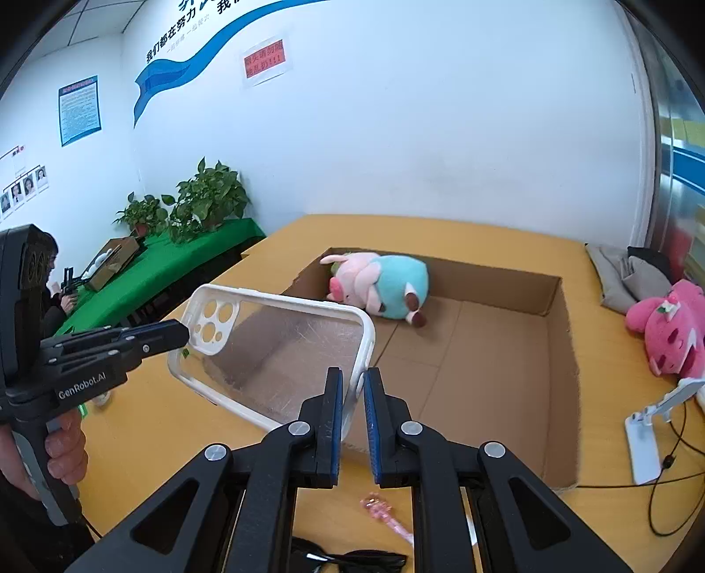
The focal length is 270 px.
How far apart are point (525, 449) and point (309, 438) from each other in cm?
28.5

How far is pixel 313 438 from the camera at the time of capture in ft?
0.253

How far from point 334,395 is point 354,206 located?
3.192 feet

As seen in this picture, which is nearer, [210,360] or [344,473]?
[210,360]

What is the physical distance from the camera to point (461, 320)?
41.7 centimetres

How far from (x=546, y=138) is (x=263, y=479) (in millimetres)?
931

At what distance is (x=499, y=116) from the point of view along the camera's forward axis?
55.9cm

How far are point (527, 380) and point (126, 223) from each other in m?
2.472

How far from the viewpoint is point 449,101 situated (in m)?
0.606

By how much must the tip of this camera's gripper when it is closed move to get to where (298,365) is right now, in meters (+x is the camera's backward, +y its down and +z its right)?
(-0.014, -0.004, -0.028)

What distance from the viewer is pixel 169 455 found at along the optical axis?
0.278 m

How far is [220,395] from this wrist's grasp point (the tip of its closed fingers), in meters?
0.086

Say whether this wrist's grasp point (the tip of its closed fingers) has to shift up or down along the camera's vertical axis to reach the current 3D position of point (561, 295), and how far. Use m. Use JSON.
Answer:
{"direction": "up", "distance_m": 0.050}

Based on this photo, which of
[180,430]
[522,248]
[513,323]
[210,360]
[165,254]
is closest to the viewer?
[210,360]

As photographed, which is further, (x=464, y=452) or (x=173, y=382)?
(x=173, y=382)

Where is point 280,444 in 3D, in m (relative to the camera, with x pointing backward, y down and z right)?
(-0.070, 0.041, -0.020)

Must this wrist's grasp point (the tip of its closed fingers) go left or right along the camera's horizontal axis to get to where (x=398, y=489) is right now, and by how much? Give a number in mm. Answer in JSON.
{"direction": "right", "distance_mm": 50}

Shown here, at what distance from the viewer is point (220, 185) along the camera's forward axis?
1045 millimetres

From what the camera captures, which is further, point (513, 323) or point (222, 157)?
point (222, 157)

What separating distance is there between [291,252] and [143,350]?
65.5 cm

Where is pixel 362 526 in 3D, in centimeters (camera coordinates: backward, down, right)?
(-20.2, 21.8, 1.4)

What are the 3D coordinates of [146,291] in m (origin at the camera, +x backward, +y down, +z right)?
(-0.834, -0.052, -0.780)

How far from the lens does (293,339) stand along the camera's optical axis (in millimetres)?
150

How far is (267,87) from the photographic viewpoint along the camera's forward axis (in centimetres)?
80.2

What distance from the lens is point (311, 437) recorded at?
0.076m

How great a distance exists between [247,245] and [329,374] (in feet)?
4.313

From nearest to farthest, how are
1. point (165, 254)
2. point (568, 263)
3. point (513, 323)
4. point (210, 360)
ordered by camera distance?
1. point (210, 360)
2. point (513, 323)
3. point (568, 263)
4. point (165, 254)
